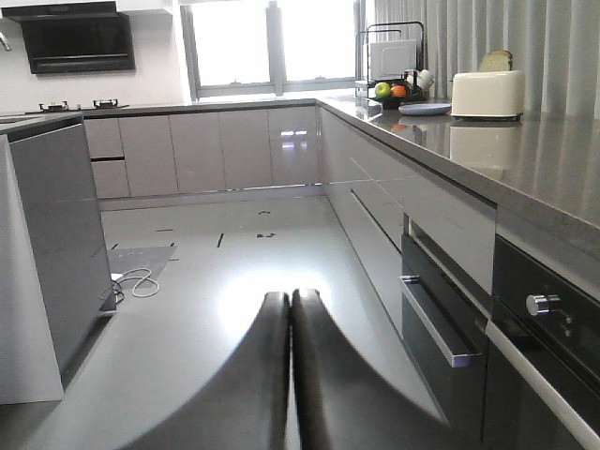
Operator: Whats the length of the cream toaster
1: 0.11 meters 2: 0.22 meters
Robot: 2: 0.22 meters
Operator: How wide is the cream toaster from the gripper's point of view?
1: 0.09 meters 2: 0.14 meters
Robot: 2: 0.14 meters
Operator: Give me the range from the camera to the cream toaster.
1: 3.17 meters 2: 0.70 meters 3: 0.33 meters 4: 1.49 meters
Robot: 4: 1.49 meters
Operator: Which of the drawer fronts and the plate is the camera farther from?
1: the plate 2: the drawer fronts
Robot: 1: the plate
